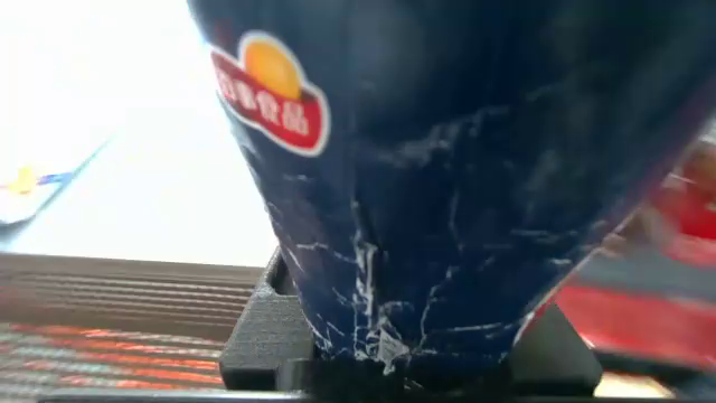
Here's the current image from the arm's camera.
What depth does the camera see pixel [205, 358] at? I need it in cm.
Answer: 33.6 centimeters
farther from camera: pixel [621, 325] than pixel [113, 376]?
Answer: No
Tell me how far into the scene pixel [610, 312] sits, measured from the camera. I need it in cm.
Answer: 23.9 centimeters
